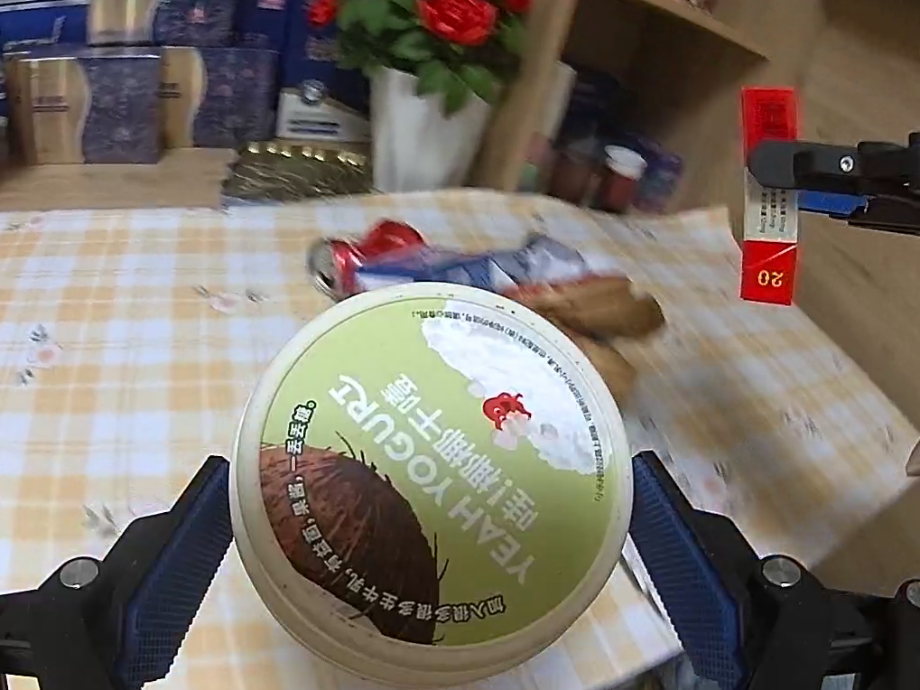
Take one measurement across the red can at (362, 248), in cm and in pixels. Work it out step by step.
True size ≈ 10.3 cm
Edges: (314, 282), (401, 222)
Apparent size = √((401 - 314)² + (282 - 222)²) = 106 px
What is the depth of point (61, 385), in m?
0.346
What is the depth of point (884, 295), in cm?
66.4
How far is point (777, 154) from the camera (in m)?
0.179
